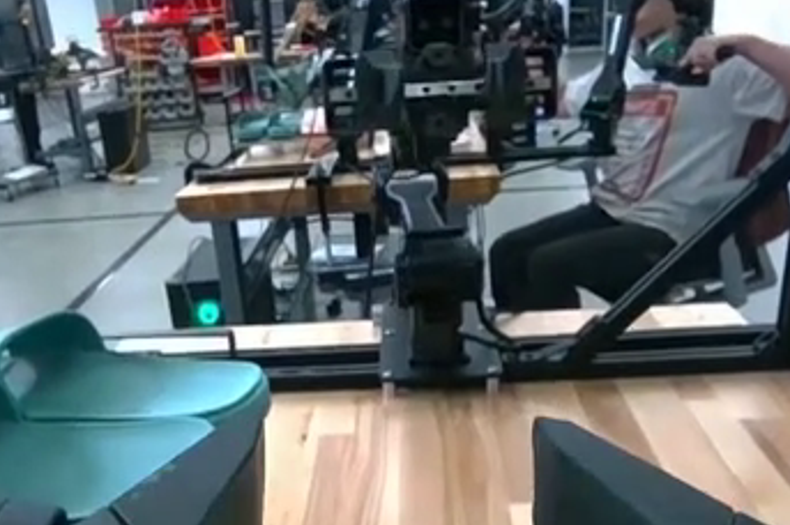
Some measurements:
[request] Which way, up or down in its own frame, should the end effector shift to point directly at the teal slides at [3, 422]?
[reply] down
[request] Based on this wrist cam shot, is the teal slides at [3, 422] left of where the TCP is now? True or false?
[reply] true
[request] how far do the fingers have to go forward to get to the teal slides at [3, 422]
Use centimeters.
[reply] 28.5
